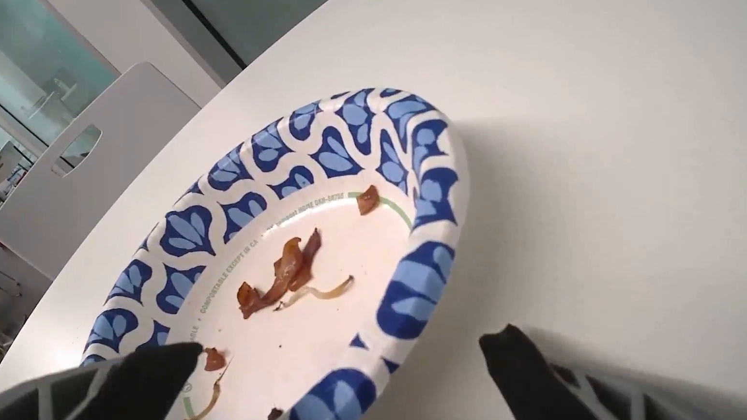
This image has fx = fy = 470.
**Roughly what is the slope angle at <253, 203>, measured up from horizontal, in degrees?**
about 66 degrees

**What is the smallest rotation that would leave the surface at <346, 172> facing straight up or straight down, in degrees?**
about 68 degrees

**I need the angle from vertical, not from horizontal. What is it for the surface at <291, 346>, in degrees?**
about 90 degrees

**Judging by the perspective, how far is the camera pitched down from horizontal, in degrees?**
about 35 degrees

